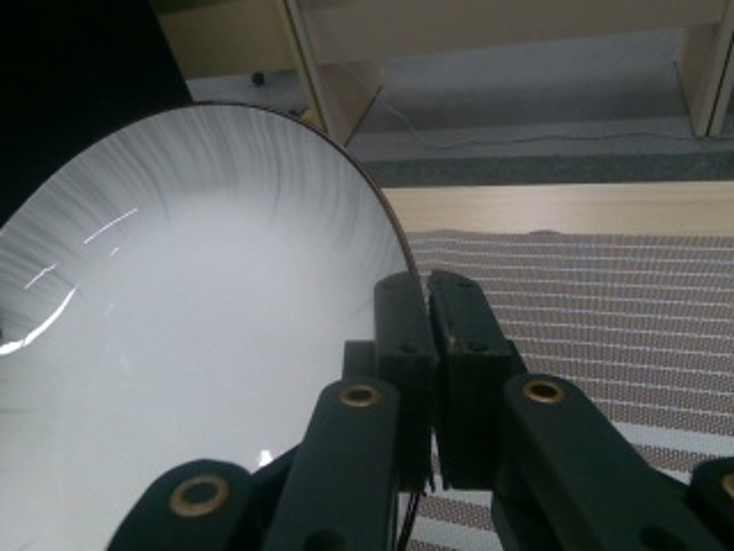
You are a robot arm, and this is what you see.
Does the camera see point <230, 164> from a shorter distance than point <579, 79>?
yes
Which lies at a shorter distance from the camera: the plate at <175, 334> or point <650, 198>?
plate at <175, 334>
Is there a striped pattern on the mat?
Yes, it has light stripes.
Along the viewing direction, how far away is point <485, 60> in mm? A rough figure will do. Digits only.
2049
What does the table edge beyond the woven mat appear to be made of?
Light-coloured wood or wood laminate
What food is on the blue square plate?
The plate is white and round, and it's empty.
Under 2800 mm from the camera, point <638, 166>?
yes
